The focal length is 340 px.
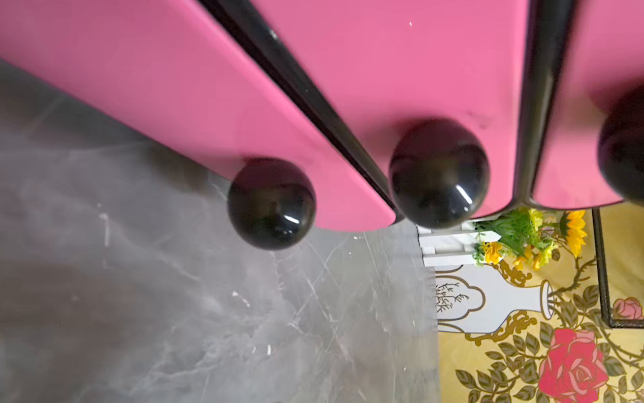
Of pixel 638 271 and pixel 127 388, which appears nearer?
pixel 127 388

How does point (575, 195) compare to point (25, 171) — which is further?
point (575, 195)

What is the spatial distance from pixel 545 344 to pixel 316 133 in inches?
25.40

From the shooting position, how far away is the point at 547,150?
0.10 meters

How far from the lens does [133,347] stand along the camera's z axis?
112 millimetres

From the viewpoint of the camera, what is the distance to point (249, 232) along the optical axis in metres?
0.12

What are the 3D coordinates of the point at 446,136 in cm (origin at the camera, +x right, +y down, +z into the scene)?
(3.5, -1.7, 9.2)

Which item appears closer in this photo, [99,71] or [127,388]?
[99,71]

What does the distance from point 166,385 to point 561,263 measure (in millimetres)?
653

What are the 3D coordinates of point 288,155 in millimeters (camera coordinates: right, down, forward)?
(-10, -14, 118)

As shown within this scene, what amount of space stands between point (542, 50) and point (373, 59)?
37 millimetres

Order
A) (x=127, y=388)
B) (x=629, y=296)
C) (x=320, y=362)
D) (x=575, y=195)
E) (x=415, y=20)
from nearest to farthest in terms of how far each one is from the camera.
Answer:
(x=415, y=20) < (x=127, y=388) < (x=575, y=195) < (x=320, y=362) < (x=629, y=296)

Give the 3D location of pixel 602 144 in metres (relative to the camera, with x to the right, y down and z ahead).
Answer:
(0.075, -0.015, 0.081)

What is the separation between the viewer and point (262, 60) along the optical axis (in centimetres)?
8.0

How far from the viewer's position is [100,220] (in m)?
0.11

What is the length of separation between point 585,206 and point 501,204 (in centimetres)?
4.2

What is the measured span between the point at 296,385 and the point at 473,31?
0.578 ft

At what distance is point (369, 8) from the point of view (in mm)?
63

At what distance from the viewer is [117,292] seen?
110 millimetres

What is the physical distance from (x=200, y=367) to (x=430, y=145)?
0.11 metres

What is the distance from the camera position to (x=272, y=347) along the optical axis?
17.0 cm

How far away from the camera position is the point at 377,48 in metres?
0.07

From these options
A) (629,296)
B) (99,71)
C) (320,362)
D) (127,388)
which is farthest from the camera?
(629,296)
